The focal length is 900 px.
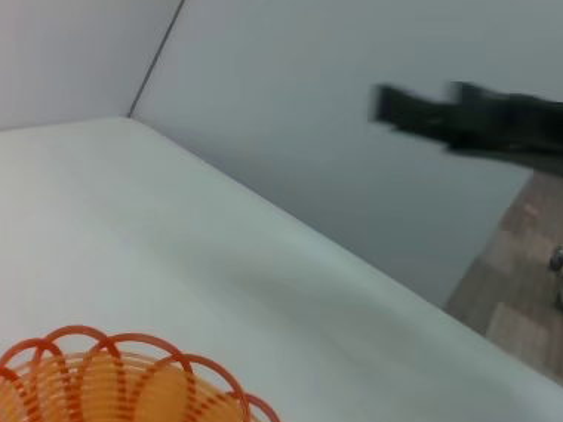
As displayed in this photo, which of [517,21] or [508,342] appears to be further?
[508,342]

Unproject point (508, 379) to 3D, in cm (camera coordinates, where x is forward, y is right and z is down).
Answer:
(71.6, 18.3, 13.6)

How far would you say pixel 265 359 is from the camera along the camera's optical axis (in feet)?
1.804

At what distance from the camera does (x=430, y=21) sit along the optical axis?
2.482ft

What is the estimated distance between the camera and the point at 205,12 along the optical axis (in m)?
0.803

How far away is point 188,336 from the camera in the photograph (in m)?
0.529

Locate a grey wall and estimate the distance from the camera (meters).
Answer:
(440, 18), 0.753 meters

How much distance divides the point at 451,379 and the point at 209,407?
0.300 meters

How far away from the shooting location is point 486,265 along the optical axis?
346.1 cm

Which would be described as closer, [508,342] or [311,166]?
[311,166]

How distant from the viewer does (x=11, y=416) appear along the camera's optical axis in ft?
1.202

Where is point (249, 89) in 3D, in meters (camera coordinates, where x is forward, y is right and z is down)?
(0.814, -0.028, -0.108)

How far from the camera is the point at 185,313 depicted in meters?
0.555

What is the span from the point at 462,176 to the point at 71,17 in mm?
350

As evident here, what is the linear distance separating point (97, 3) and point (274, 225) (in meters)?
0.228

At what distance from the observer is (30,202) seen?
1.933 feet

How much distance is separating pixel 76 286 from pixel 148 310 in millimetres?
44

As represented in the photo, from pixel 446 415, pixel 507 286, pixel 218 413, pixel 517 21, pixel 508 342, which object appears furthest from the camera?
pixel 507 286
